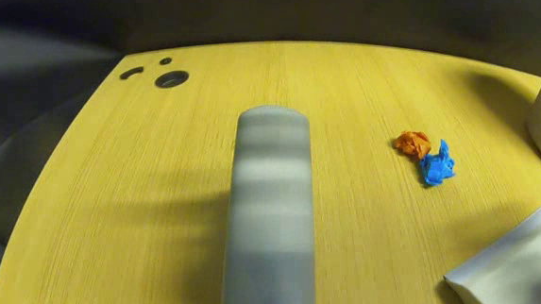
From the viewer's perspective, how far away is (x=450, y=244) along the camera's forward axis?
23.0 centimetres

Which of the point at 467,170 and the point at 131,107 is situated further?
the point at 131,107

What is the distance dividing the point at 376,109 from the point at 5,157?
661 millimetres

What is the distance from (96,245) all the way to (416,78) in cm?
50.6

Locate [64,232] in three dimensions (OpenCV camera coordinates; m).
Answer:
(-0.210, 0.084, 0.245)

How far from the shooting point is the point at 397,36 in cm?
49.1

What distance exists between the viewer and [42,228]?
0.247 metres

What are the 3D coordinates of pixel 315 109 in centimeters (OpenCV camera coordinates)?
(5.6, -6.1, 37.3)

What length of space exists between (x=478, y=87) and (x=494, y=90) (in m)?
0.044

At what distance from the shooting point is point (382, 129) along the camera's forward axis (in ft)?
1.128

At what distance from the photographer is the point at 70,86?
50.4cm

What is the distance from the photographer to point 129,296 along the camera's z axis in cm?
20.0

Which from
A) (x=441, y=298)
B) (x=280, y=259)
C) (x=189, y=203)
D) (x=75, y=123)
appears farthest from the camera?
(x=75, y=123)

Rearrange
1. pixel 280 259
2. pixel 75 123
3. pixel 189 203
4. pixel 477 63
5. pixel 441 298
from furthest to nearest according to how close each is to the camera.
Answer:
pixel 477 63 > pixel 75 123 > pixel 189 203 > pixel 441 298 > pixel 280 259

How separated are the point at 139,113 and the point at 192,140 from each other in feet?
0.364

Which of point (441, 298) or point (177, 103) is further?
point (177, 103)

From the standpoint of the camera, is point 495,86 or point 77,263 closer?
point 77,263

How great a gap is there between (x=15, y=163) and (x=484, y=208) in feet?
2.481

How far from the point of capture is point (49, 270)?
21.2 centimetres

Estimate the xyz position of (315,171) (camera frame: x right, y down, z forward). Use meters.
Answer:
(0.045, 0.021, 0.297)

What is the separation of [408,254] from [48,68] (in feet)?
2.151

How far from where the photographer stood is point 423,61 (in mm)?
491

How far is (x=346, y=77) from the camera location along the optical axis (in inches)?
17.01
